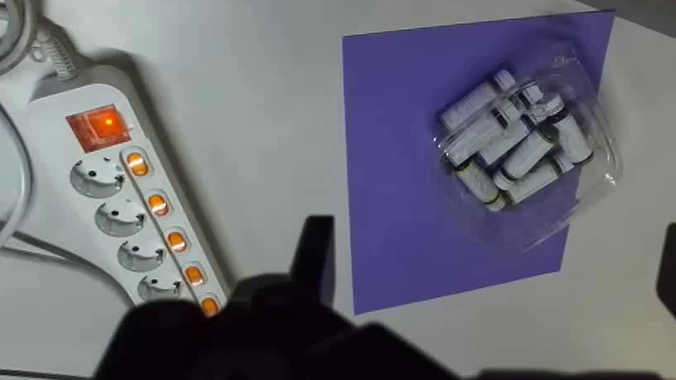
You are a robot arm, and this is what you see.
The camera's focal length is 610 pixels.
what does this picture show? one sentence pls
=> A wrist-camera view of a pale tabletop with a white power strip on the left and a clear plastic container of small white-labelled cylinders on a purple sheet to the right, with dark gripper parts along the bottom.
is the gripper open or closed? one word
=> Open
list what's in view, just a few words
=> power strip, cables, purple sheet, clear container of small white-labelled cylinders, gripper
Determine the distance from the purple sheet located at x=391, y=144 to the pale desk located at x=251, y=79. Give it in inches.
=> Going straight from the purple sheet located at x=391, y=144 to the pale desk located at x=251, y=79 covers 5.8 inches.
